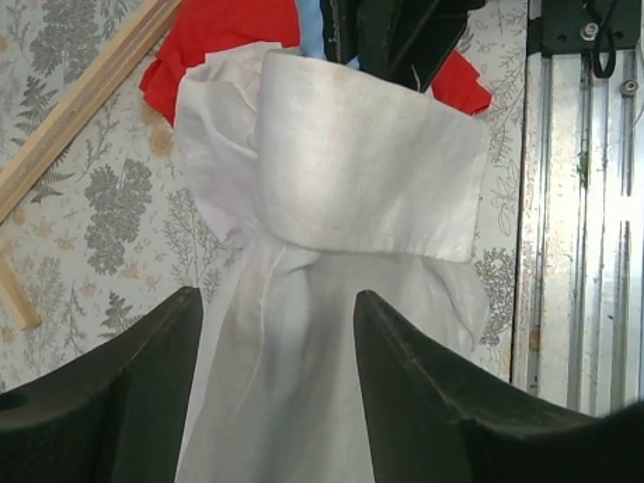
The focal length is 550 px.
Q: left/right distance from the fingertips to the shirt at (354, 174)
Use m. Format: JSON Use signs: + is left.
A: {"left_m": -0.021}
Q: Along the approach direction, how far must the gripper still advance to reach the shirt at (354, 174), in m? Format: JSON
A: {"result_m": 0.013}
